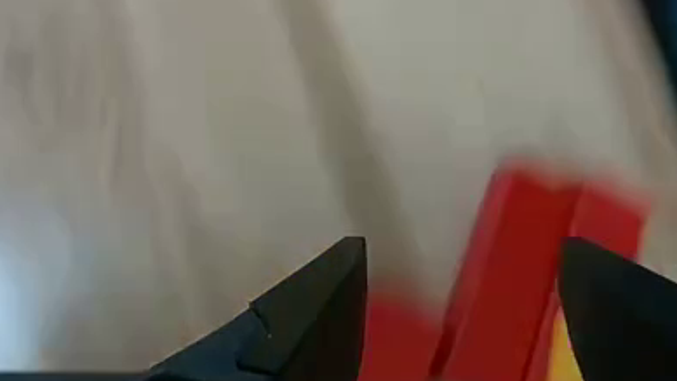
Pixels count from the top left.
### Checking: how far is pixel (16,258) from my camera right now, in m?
about 0.149m

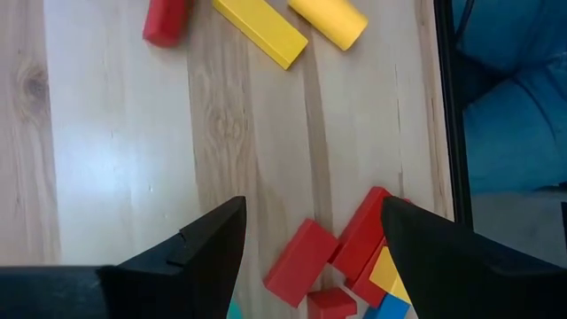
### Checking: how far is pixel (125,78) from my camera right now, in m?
about 0.197m

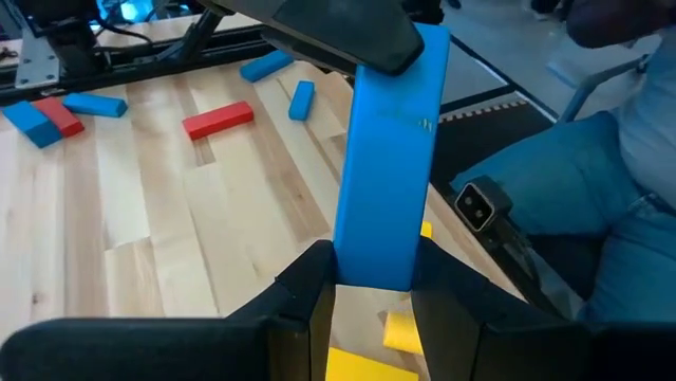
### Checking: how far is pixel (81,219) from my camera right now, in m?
about 0.363m

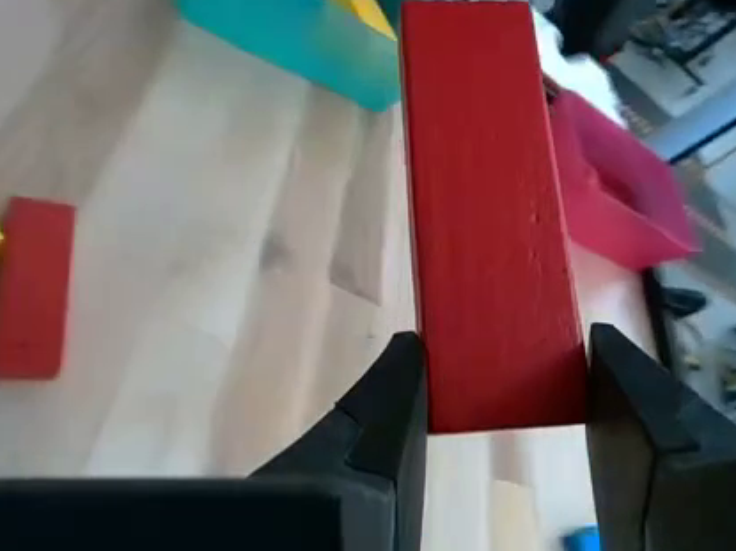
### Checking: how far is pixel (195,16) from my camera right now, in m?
about 0.370m

